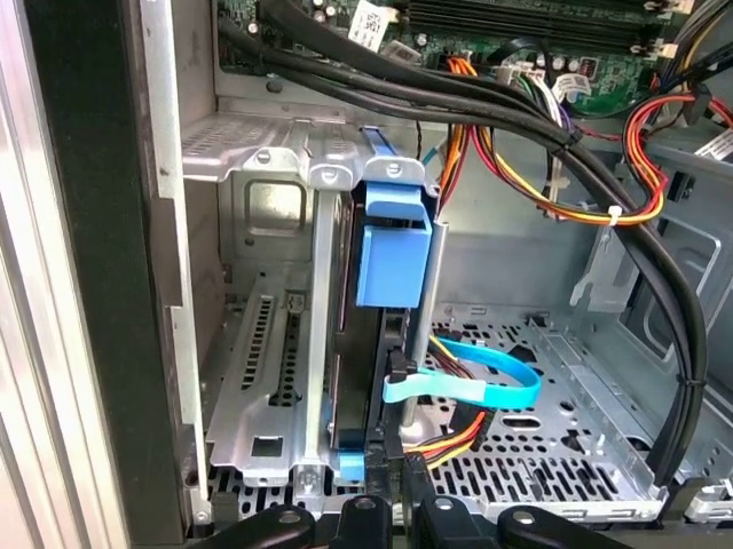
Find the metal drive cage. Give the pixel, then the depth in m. (276, 379), 0.22 m
